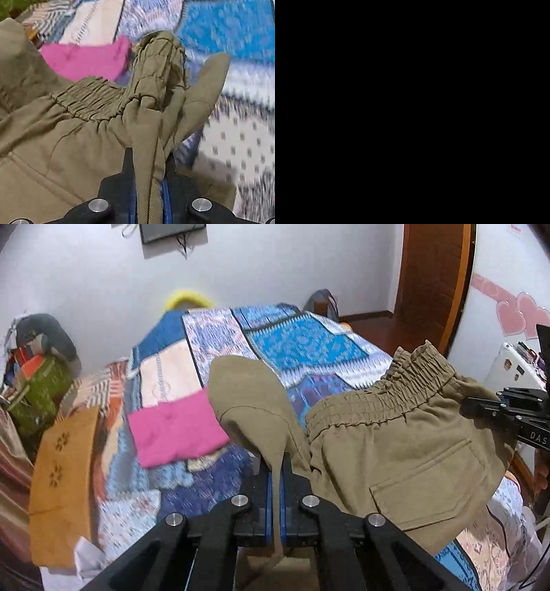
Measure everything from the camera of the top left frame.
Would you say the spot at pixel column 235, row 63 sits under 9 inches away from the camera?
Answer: Nope.
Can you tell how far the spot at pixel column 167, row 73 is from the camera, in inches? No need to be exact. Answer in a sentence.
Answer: The camera is separated from the spot at pixel column 167, row 73 by 6 inches.
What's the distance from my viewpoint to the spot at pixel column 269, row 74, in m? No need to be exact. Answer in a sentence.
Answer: Relative to the camera, the spot at pixel column 269, row 74 sits at a depth of 0.37 metres.
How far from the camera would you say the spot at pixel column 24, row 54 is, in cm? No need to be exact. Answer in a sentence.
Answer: Seen from the camera, the spot at pixel column 24, row 54 lies at a depth of 25 centimetres.
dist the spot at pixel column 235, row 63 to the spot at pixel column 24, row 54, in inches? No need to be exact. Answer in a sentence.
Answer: The segment joining the spot at pixel column 235, row 63 and the spot at pixel column 24, row 54 has a length of 13 inches.
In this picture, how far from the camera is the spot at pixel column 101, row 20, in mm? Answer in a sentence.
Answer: The estimated depth of the spot at pixel column 101, row 20 from the camera is 662 millimetres.
